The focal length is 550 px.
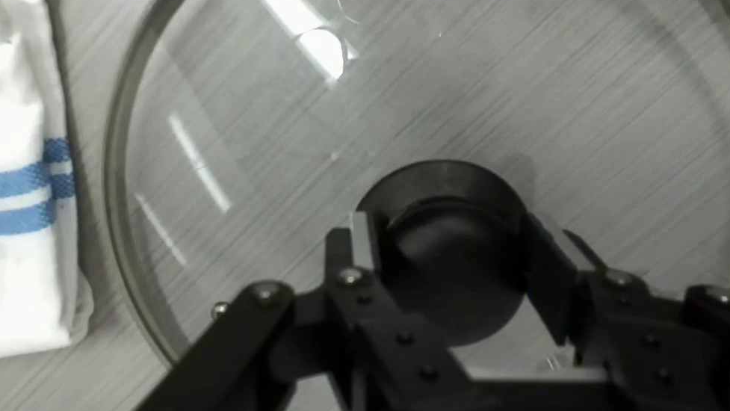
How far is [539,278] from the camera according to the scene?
0.16 meters

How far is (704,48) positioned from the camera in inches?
7.92

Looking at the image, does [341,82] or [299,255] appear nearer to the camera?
[341,82]

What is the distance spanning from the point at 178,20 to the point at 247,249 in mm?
94

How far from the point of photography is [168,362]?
0.22 metres

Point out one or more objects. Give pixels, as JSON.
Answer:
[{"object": "glass lid", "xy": [479, 88]}]

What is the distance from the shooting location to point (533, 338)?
0.771 feet

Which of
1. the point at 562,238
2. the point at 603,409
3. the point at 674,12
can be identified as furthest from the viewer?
the point at 674,12

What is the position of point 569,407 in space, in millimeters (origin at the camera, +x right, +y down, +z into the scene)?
(34, 33, 93)

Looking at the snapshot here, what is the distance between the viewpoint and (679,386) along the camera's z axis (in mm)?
89

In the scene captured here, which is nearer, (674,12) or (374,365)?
(374,365)

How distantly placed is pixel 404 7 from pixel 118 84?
0.11 meters

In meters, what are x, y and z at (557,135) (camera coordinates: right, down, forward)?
(0.073, -0.027, 0.211)

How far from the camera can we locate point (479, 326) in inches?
6.40

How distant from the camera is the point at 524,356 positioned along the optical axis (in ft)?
0.78

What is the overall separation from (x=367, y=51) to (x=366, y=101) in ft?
0.06

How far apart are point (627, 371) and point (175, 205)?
17.8 cm

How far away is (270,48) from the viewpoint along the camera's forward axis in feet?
0.67
